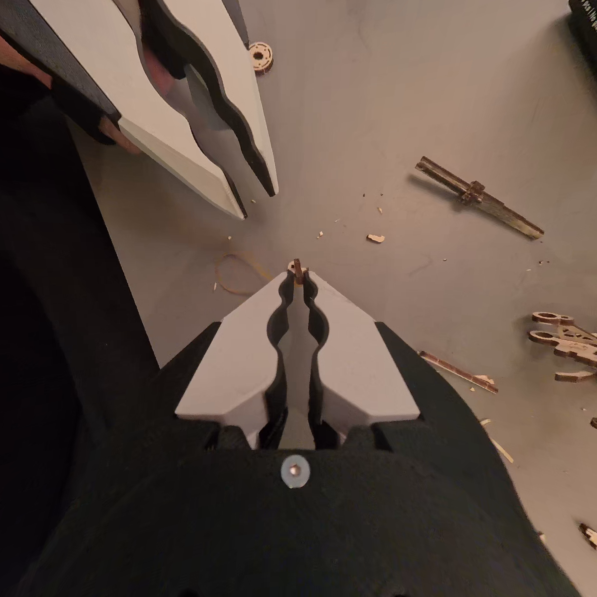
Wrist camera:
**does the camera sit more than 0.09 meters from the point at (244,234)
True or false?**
True

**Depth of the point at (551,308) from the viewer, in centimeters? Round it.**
16 centimeters

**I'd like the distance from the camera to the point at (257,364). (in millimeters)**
77 millimeters

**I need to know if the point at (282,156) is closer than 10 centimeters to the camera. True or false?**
False

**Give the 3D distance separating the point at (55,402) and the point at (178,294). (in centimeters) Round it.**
11 centimeters

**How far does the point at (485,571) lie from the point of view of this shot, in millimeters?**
38 millimeters

